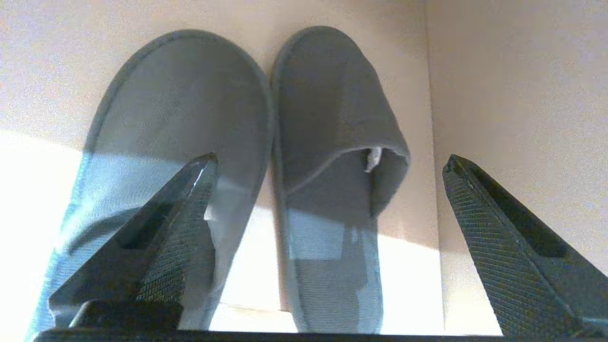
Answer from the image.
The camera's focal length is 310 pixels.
Q: Between point (374, 310) and point (247, 238), how far is it, in cm? A rough figure will do. Return JSON.
A: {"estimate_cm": 13}
Q: What distance is point (247, 238) from the camera at, in cm? A rough figure will do. Return JSON.
A: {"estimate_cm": 23}
Q: closest to cam between point (520, 288) and point (91, 147)? Return JSON.
A: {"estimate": "point (520, 288)"}
Q: Give the depth of point (104, 85) relative to the camera. Answer in cm. A rough figure will do. Return JSON.
A: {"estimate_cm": 21}
